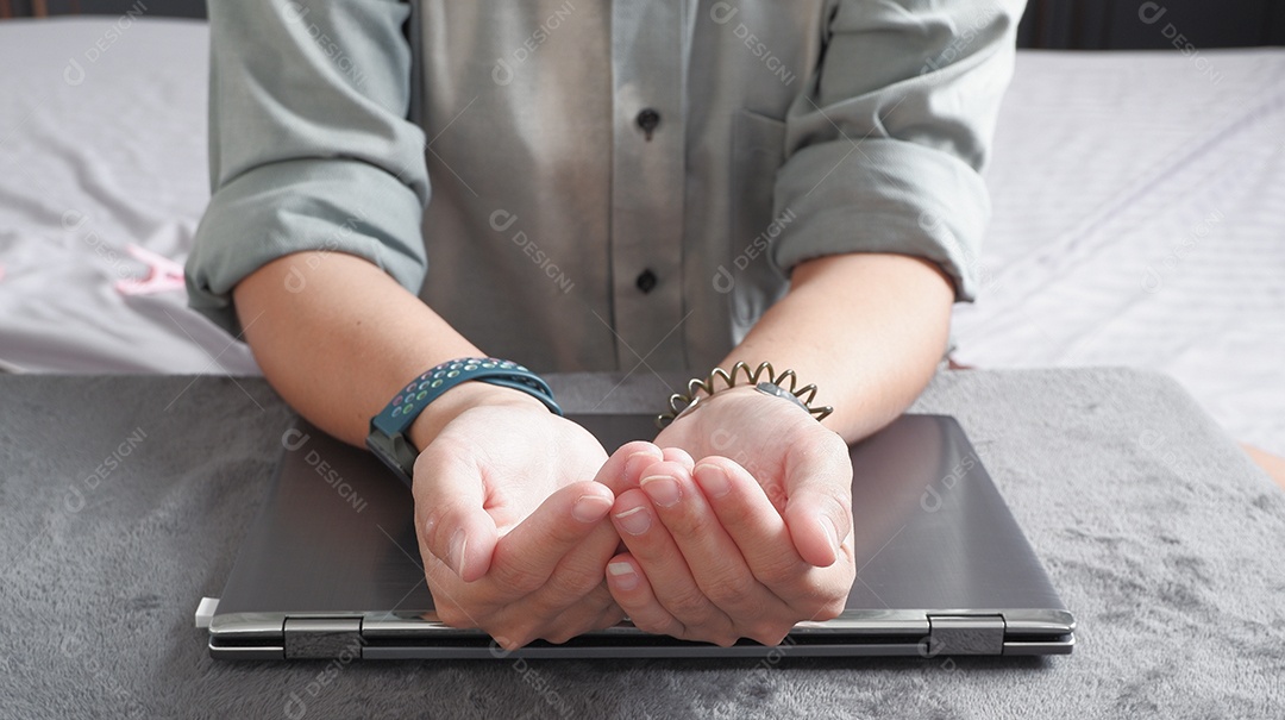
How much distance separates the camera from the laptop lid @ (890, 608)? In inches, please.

23.5 inches.

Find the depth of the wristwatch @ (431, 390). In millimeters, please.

688 millimeters.

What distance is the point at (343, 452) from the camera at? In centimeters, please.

71.0 centimeters.

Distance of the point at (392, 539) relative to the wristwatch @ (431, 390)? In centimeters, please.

7.5 centimeters.

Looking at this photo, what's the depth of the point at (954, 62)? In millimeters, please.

854 millimeters.

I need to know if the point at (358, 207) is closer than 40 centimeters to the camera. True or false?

False.

